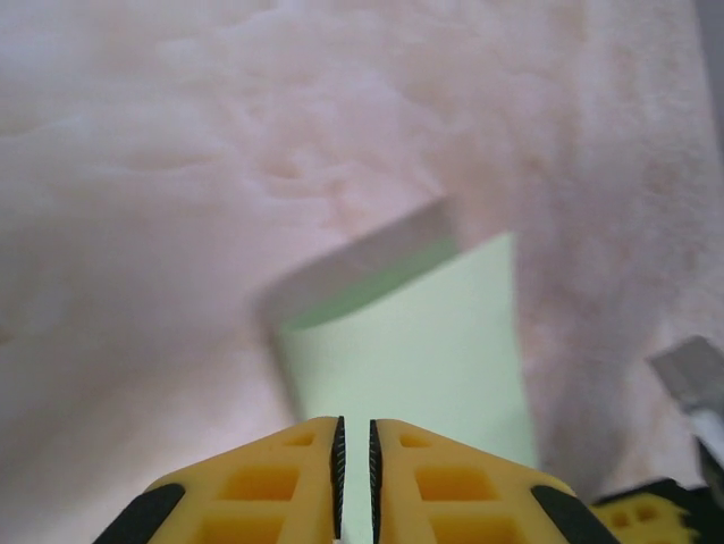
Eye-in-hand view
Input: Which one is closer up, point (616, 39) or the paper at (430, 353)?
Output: The paper at (430, 353).
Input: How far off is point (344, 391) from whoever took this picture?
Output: 0.148m.
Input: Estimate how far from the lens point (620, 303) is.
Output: 0.287m.
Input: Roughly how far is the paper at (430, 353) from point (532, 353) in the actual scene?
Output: 0.073m.
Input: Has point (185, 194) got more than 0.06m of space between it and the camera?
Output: Yes.
